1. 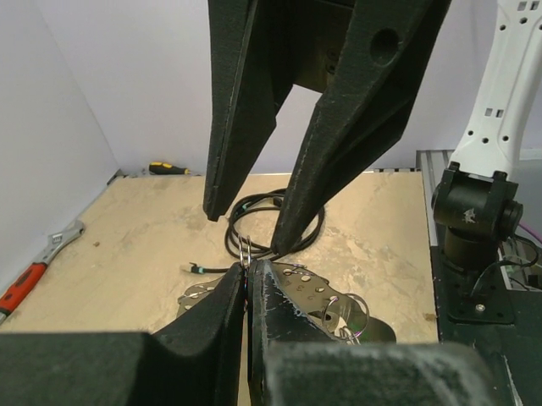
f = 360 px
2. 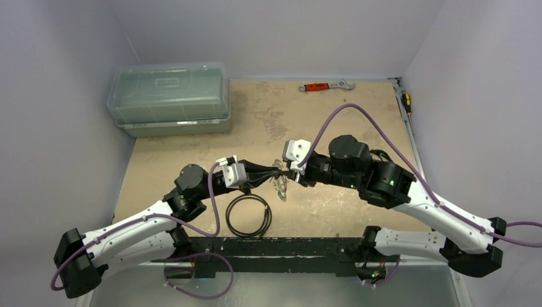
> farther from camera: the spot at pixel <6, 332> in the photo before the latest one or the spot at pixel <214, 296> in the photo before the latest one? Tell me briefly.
Looks like the spot at pixel <6, 332> in the photo before the latest one.
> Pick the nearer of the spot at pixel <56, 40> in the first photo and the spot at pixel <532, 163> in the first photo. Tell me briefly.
That's the spot at pixel <532, 163> in the first photo.
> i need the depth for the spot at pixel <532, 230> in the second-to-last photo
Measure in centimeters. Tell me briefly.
50.5 cm, roughly.
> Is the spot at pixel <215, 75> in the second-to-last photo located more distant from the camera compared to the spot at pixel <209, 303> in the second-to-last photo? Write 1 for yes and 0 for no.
1
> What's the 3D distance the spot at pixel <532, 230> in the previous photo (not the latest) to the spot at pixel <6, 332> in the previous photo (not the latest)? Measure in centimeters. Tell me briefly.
Around 79.8 cm, point to point.
